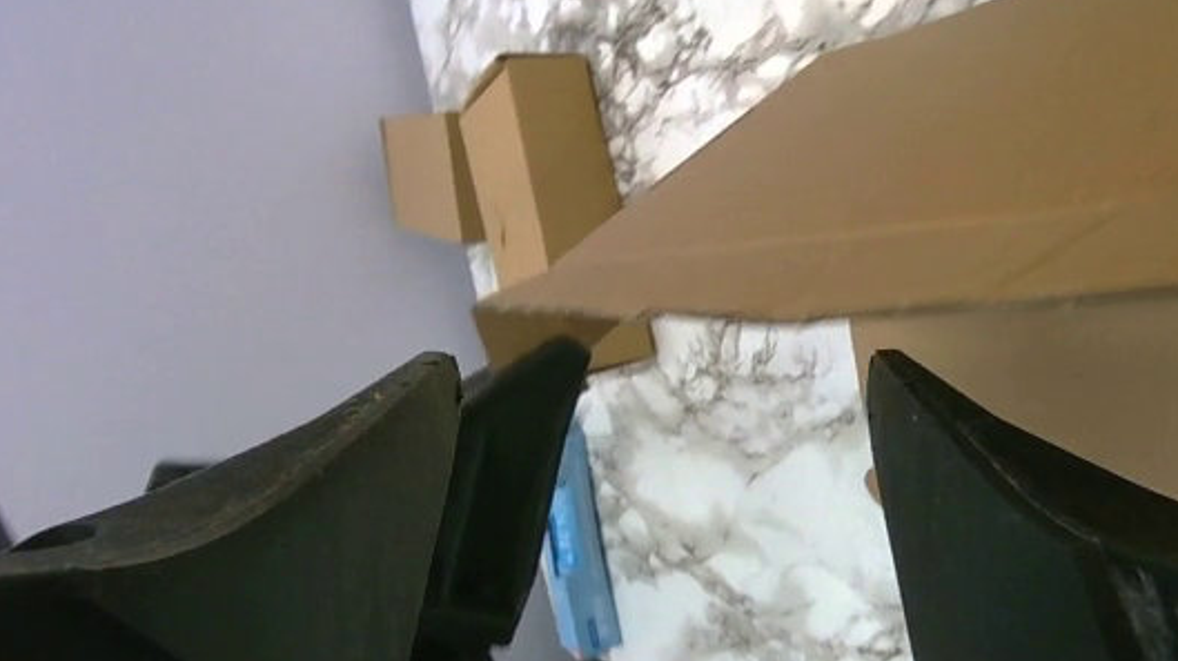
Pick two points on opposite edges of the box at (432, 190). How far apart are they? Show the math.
True span ~ 9.1 cm
Edges: (417, 116), (442, 239)
Apparent span = sqrt((442 - 417)**2 + (239 - 116)**2) = 126 px
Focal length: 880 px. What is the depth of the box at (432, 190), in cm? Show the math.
Distance from the camera = focal length * true span / apparent span = 880 * 9.1 / 126 = 63.6 cm
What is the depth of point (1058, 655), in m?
0.07
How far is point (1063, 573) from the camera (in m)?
0.07
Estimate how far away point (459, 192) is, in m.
0.60
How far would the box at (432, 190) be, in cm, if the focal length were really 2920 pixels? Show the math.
Distance from the camera = focal length * true span / apparent span = 2920 * 9.1 / 126 = 210.9 cm
